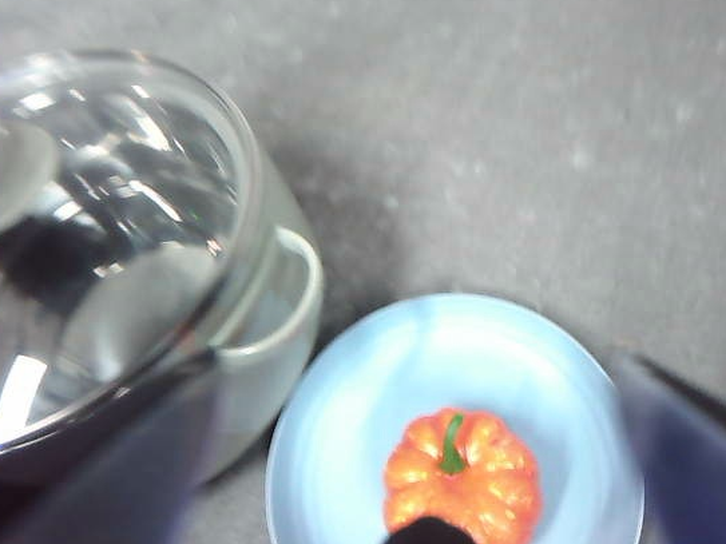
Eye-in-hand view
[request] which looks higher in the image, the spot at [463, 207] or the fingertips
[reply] The spot at [463, 207]
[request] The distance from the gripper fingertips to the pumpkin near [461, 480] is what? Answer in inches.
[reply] 6.9in
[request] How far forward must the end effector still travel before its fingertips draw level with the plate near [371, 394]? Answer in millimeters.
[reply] 195mm
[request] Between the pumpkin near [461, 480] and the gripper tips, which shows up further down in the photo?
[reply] The pumpkin near [461, 480]
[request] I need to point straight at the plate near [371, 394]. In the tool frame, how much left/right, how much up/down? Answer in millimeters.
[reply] Left 29mm / down 146mm
